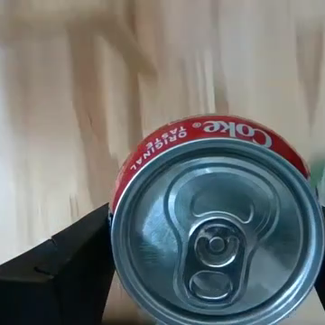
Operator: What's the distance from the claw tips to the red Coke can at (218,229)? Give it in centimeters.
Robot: It's 3.8 cm.
